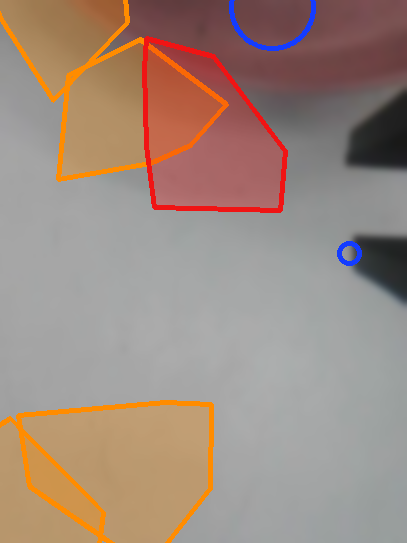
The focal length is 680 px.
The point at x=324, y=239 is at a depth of 0.232 m.
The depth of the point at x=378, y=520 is 0.248 m.
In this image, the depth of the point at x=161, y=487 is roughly 0.240 m.
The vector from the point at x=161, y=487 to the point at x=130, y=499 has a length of 0.011 m.
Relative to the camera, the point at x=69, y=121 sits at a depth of 0.221 m.
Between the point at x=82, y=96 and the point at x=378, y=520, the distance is 0.177 m.
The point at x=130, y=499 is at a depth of 0.240 m.
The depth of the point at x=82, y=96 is 0.220 m.
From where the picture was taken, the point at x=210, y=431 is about 0.239 m away.
